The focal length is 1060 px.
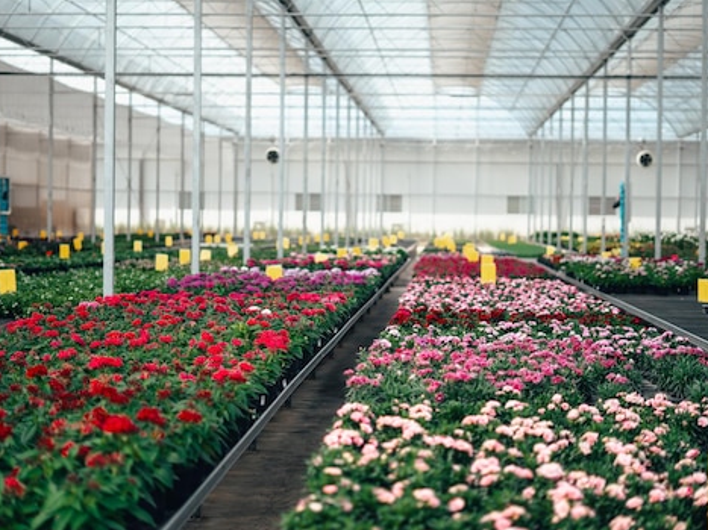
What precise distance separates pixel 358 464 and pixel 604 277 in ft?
51.7

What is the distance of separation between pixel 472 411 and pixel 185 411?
2028 millimetres

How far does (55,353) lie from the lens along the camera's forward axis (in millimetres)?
7406

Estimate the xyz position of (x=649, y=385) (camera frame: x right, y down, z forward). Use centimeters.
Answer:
(253, 103, 911)

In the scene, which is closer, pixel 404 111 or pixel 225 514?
pixel 225 514

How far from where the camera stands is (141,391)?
5.99m

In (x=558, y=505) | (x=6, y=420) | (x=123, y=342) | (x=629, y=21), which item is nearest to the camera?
(x=558, y=505)

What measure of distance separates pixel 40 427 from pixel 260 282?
1060cm

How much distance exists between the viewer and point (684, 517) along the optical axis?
4.77 m

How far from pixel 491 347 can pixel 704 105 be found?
13.5m

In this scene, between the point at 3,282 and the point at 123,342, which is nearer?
the point at 123,342

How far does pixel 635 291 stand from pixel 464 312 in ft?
25.5

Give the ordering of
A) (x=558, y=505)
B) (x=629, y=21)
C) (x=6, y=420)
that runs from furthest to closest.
(x=629, y=21) > (x=6, y=420) > (x=558, y=505)

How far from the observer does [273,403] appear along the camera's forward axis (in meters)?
7.87

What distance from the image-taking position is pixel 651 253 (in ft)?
105

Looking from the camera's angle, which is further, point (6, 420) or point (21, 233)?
point (21, 233)

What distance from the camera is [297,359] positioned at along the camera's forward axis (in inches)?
369

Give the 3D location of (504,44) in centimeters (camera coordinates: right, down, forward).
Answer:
(518, -761, 3652)

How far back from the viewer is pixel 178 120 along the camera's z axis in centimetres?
4782

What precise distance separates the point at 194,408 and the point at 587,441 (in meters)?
2.09

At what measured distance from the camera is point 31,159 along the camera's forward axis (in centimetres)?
3148

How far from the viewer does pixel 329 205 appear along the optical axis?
6470 centimetres

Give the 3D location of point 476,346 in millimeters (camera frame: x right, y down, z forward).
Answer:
(1152, 761, 9964)
